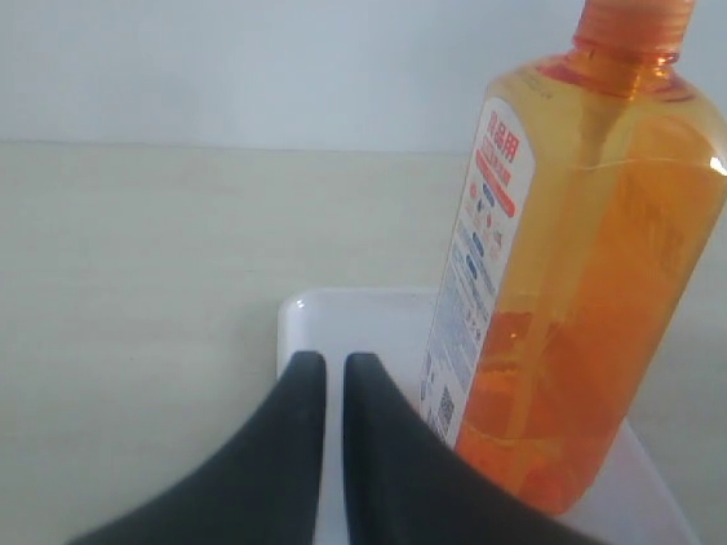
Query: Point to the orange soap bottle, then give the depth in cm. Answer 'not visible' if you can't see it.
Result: (592,293), 24.9 centimetres
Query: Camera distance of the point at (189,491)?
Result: 7.3 centimetres
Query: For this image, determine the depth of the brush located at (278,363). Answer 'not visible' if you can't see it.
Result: not visible
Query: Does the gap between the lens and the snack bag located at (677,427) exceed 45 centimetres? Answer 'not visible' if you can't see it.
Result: not visible
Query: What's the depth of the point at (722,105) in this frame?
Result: 68.0 centimetres
